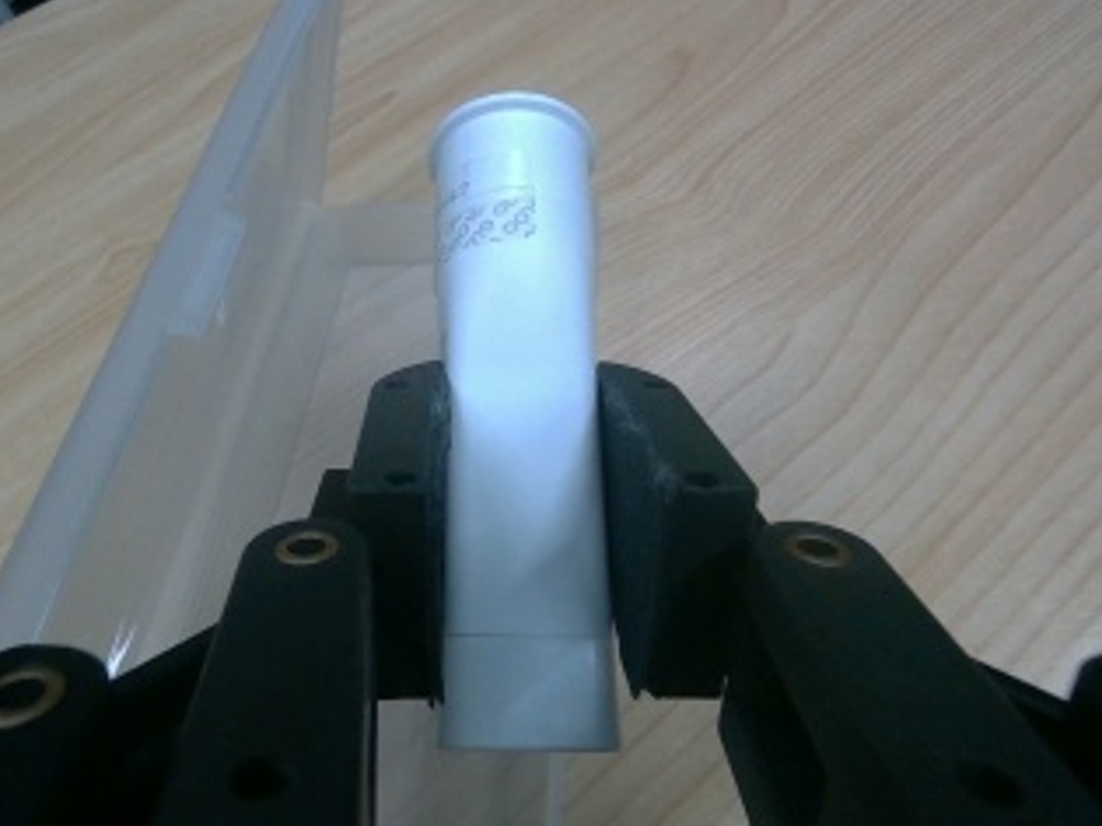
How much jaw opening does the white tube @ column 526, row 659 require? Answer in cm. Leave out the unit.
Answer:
1.8
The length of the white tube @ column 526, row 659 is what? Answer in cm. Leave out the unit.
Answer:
8.4
